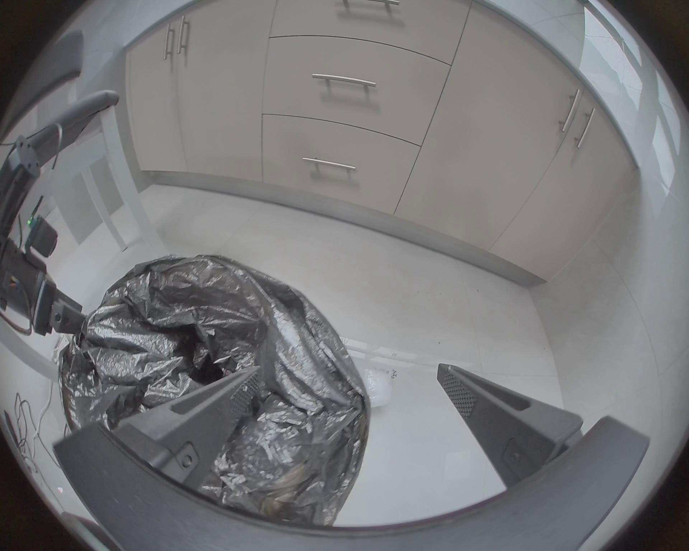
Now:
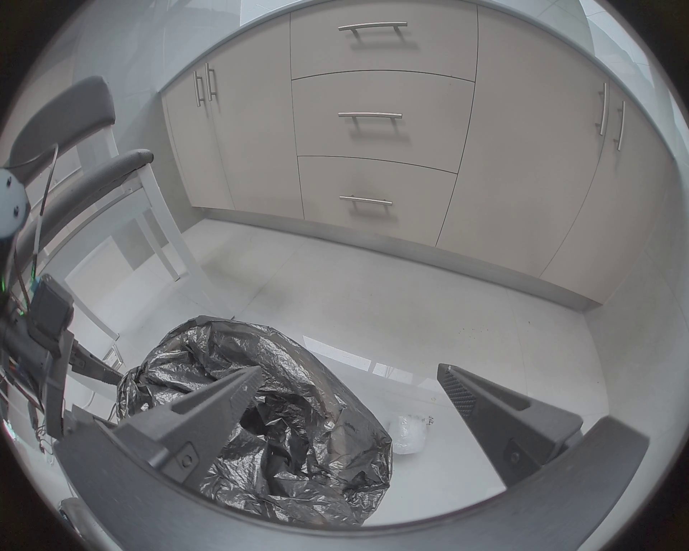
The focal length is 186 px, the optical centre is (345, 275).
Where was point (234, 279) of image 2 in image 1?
[186, 245]
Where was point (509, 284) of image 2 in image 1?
[459, 256]
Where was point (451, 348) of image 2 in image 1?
[408, 308]
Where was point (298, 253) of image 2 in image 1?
[255, 217]
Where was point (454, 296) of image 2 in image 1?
[409, 262]
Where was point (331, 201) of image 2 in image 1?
[293, 163]
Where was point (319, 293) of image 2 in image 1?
[277, 256]
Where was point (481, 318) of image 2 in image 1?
[434, 283]
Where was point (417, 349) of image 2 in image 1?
[376, 309]
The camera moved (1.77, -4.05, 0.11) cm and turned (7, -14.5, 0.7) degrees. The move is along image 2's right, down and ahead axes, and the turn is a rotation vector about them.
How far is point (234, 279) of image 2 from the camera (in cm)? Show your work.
In image 1: (186, 245)
Lens distortion: too large to triangulate
Depth: about 58.3 cm
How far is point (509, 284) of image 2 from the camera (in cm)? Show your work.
In image 1: (459, 256)
Lens distortion: too large to triangulate
Depth: about 55.1 cm
